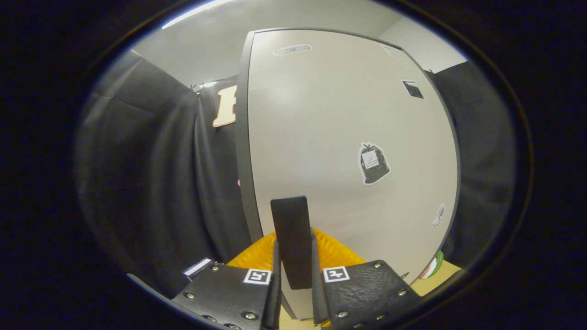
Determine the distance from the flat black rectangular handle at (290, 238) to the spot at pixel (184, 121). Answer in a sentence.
The vector from the flat black rectangular handle at (290, 238) to the spot at pixel (184, 121) has a length of 83.9 centimeters.
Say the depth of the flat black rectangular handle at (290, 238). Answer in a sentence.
The camera is separated from the flat black rectangular handle at (290, 238) by 11.7 centimeters.
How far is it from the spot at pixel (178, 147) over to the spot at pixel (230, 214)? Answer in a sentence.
A string stretched from the spot at pixel (178, 147) to the spot at pixel (230, 214) would measure 45.2 centimeters.
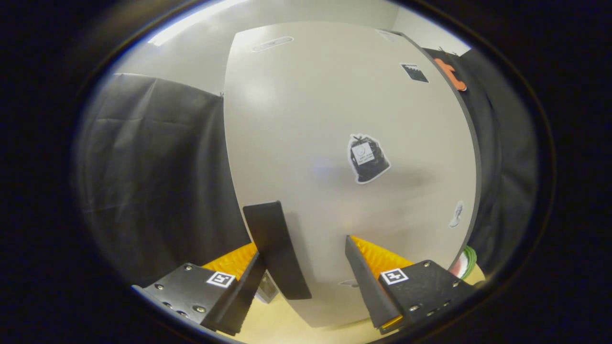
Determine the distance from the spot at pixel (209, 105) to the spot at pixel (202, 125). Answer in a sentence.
The vector from the spot at pixel (209, 105) to the spot at pixel (202, 125) has a length of 18.4 centimeters.
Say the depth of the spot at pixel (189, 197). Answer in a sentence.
The camera is separated from the spot at pixel (189, 197) by 53.4 centimeters.
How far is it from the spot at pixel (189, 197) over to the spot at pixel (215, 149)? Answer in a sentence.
A string stretched from the spot at pixel (189, 197) to the spot at pixel (215, 149) would measure 33.1 centimeters.
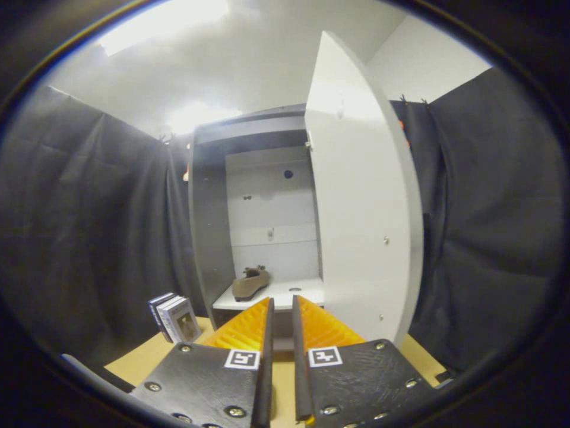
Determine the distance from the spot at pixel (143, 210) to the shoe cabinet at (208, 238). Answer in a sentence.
The vector from the spot at pixel (143, 210) to the shoe cabinet at (208, 238) has a length of 58.8 centimeters.
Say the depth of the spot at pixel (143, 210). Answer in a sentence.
The camera is separated from the spot at pixel (143, 210) by 82.5 centimeters.
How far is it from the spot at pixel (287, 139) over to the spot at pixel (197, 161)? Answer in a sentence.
A string stretched from the spot at pixel (287, 139) to the spot at pixel (197, 161) would measure 31.6 centimeters.
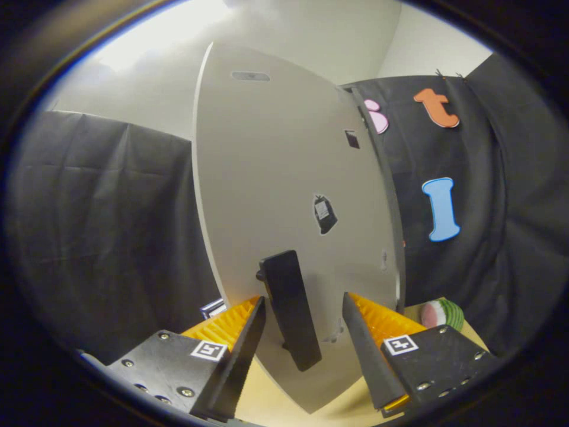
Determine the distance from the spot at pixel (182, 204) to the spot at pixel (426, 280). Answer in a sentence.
The vector from the spot at pixel (182, 204) to the spot at pixel (426, 280) has a length of 134.2 centimeters.
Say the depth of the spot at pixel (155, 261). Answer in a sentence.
The camera is separated from the spot at pixel (155, 261) by 70.2 centimeters.
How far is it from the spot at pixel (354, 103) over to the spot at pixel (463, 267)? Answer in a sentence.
A string stretched from the spot at pixel (354, 103) to the spot at pixel (463, 267) would measure 98.0 centimeters.
